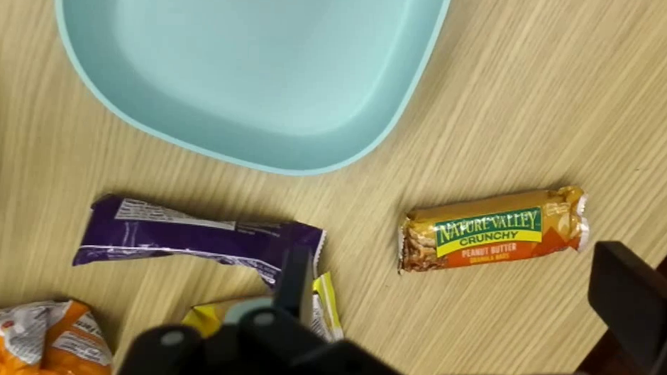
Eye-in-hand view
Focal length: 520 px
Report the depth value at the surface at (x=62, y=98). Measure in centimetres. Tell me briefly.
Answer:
Estimated at 31.0 cm.
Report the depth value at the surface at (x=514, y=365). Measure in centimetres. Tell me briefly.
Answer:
Estimated at 39.0 cm.
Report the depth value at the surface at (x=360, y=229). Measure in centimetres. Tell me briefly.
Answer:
Estimated at 34.4 cm.
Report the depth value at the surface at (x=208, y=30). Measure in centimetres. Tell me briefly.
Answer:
Estimated at 29.5 cm.
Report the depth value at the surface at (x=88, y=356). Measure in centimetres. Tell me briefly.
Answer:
Estimated at 32.3 cm.
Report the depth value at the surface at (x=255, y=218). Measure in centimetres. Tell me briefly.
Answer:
Estimated at 34.1 cm.
